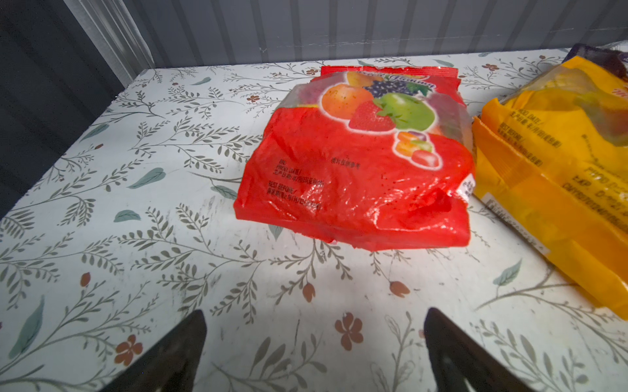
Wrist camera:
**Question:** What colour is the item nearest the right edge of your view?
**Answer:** Mostly yellow

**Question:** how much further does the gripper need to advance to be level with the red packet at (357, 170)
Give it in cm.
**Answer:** 5.2

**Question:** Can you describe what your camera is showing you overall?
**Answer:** I see a pale surface printed with leafy sprigs and small reddish-brown flowers, with a grey ridged panel behind it. A shiny red packet with fruit pictures lies in front of me, and a yellow packet is at the right edge with something dark behind it. Two dark, blurry gripper tips show at the bottom of the view.

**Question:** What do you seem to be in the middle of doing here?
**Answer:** Reaching for a packet

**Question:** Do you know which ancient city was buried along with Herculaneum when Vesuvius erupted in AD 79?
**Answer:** Pompeii

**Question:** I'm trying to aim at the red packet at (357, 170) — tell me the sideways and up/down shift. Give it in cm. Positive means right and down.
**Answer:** 2.5, -4.5

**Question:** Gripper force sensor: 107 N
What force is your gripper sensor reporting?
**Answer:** My gripper force sensor reads 107 N.

